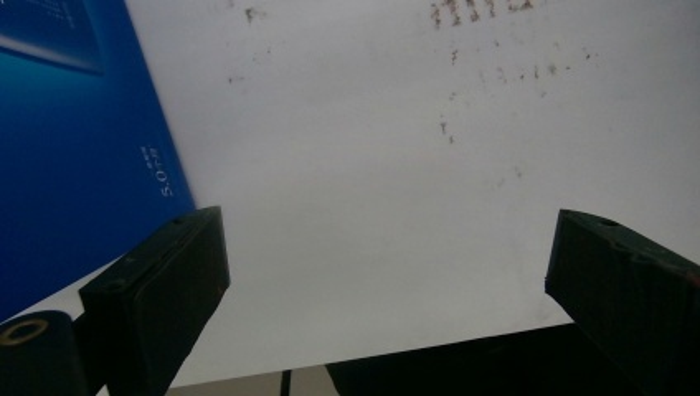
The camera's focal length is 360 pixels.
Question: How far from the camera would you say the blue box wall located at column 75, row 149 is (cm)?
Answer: 16.4 centimeters

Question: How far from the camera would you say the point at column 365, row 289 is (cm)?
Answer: 26.8 centimeters

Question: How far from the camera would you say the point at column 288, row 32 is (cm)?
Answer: 23.0 centimeters

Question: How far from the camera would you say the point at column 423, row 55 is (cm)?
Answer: 23.0 centimeters

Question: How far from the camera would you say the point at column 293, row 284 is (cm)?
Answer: 27.0 centimeters

